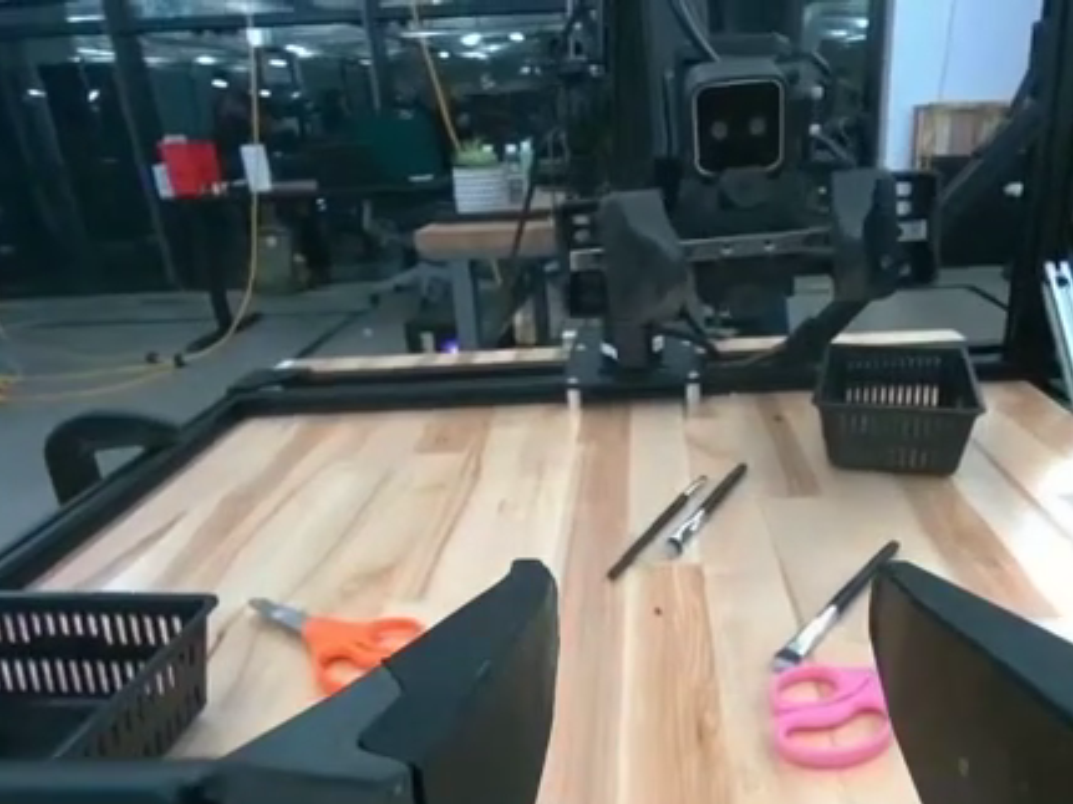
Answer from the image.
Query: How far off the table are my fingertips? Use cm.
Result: 18.7
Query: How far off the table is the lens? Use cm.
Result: 24.9
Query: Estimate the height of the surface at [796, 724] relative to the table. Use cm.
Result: 0.0
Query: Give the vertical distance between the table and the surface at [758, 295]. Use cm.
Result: 15.5
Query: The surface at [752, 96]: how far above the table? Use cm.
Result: 24.8
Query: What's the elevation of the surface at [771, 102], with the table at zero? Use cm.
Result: 24.5
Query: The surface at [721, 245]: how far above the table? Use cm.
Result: 18.2
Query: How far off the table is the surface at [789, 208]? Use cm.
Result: 19.7
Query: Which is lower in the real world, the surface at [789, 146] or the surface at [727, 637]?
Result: surface at [727, 637]
